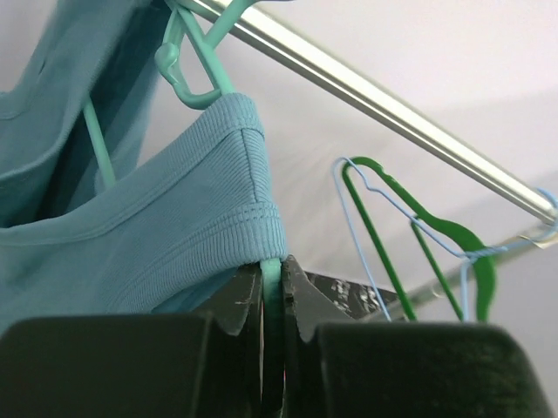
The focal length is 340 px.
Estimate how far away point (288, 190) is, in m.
0.65
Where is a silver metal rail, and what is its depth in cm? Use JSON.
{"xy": [275, 39], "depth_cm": 18.0}
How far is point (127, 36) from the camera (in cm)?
18.9
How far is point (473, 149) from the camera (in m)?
0.26
